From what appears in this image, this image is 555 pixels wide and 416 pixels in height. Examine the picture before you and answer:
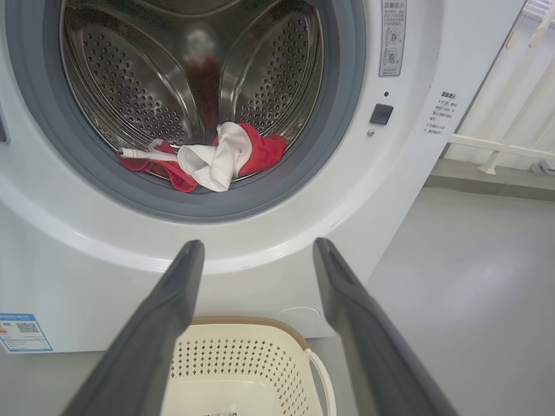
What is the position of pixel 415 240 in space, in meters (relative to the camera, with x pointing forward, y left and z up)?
(0.959, -0.457, -0.107)

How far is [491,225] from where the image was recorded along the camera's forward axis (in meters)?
1.149

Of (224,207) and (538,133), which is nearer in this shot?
(224,207)

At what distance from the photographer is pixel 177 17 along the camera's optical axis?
461 mm

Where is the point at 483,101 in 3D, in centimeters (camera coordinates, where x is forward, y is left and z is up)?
(136.8, -98.6, 51.0)

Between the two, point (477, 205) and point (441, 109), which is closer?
point (441, 109)

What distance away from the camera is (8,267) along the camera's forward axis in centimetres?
31.0

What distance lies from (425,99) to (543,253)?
1.147m

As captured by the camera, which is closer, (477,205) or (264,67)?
(264,67)

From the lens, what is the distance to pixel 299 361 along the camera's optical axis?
42.3cm

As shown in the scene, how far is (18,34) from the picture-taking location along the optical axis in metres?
0.199

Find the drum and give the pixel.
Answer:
[130, 74]

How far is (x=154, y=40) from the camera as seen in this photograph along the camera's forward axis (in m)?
0.492

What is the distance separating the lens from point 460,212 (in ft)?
3.881

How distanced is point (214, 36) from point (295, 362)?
1.863 feet

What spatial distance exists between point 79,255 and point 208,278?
0.543 feet

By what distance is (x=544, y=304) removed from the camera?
82.8 cm

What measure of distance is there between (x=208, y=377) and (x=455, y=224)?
103.3 cm
